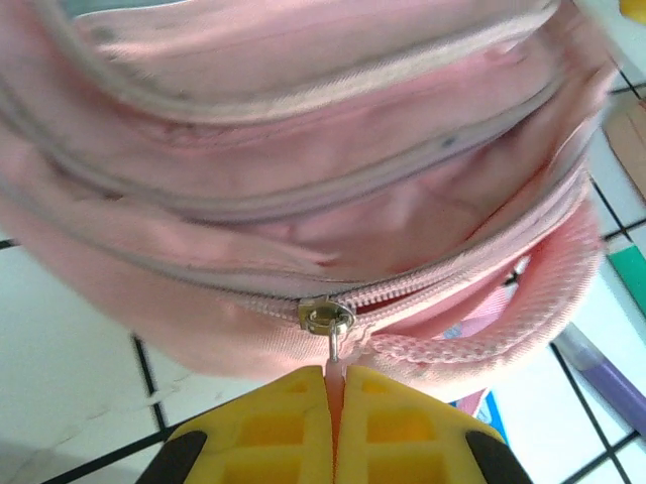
Q: Are the camera and the spot at pixel (36, 469) more than 30cm apart? Write 1 for yes and 0 for no.
A: 0
Q: what depth is the spot at pixel (353, 378) at
(Unit: cm)
A: About 8.4cm.
Q: Is it the case that the spot at pixel (623, 275) lies farther from the camera than the spot at pixel (291, 401)? Write 1 for yes and 0 for no.
A: 1
Q: How far off is the spot at pixel (533, 425) from whoever took this picture in cm?
A: About 20.2cm.
Q: Can you tell if the spot at pixel (120, 411) is more than 23cm away from the camera? Write 1 for yes and 0 for no.
A: 0
Q: how far is it the spot at pixel (602, 435) to the spot at pixel (623, 275)
(Unit: cm)
A: About 9.9cm.
Q: Give me the range from the camera to the spot at pixel (602, 435). (Unit: cm)
A: About 21.0cm.
